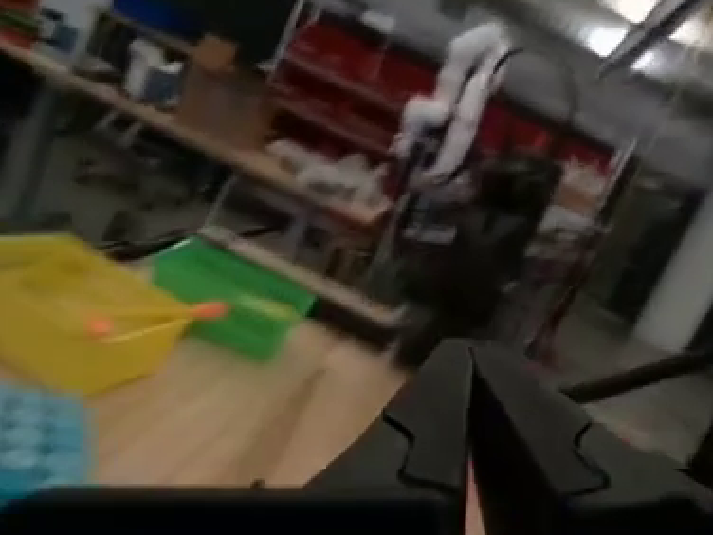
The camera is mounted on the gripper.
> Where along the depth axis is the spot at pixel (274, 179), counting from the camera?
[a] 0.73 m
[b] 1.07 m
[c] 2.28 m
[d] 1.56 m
[c]
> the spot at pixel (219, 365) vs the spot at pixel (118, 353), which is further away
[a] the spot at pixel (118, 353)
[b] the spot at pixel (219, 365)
[b]
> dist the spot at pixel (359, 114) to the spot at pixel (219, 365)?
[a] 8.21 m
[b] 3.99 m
[b]
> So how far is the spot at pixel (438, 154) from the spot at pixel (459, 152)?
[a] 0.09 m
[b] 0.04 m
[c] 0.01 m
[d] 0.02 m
[a]
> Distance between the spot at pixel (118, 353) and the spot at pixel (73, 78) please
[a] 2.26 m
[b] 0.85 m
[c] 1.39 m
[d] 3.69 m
[a]
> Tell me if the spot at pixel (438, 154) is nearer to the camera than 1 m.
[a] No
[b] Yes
[a]
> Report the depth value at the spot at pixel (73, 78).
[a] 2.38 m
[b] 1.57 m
[a]
